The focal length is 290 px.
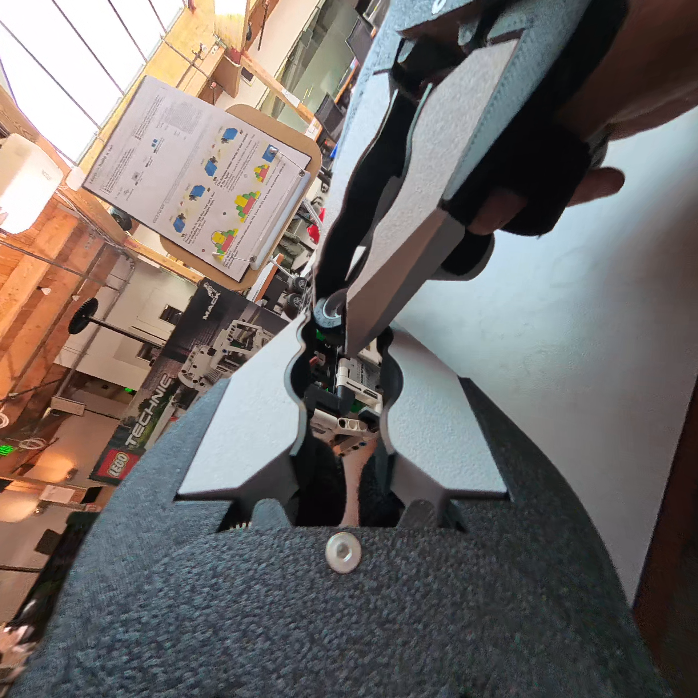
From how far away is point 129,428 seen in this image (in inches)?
18.05

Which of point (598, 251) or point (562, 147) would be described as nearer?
point (562, 147)

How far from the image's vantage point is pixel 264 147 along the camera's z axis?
1.925 feet

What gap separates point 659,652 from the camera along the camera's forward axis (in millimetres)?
89

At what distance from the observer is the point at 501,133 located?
0.237 ft

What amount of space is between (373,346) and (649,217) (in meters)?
0.17

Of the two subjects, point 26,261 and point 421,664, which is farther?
point 26,261

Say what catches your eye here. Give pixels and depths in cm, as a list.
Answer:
- sheet (200, 177): 60.2 cm
- wheel (324, 315): 13.0 cm

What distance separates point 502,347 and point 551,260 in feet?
0.20

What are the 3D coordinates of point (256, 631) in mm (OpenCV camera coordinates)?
(-13, 40, 41)

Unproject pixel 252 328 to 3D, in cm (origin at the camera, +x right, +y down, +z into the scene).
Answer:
(-18.0, -3.8, 54.8)

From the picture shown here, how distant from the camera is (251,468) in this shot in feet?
0.22

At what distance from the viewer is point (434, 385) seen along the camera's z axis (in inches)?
3.63

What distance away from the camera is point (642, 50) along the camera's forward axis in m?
0.09

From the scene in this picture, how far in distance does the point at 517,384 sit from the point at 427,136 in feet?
0.43

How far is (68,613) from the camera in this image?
4.6cm

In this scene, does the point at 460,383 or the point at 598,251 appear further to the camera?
the point at 598,251

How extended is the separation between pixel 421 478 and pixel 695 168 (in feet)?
0.66
